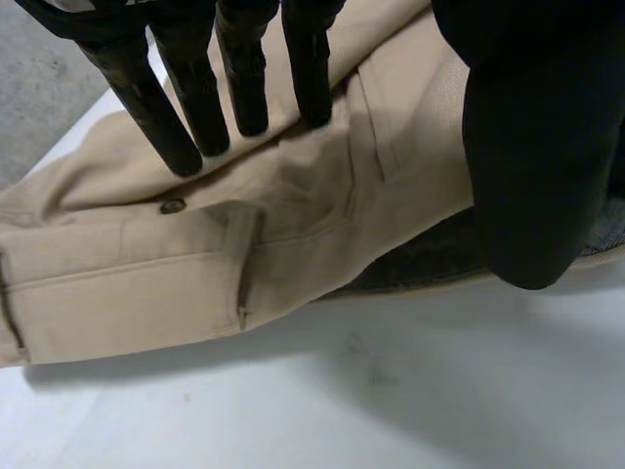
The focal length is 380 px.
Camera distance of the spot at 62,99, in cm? Approximately 62.9 centimeters
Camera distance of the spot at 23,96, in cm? Approximately 59.1 centimeters
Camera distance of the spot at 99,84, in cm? Approximately 66.7 centimeters
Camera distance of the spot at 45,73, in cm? Approximately 60.7 centimeters
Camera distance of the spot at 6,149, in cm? Approximately 58.4 centimeters
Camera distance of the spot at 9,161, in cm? Approximately 58.8 centimeters
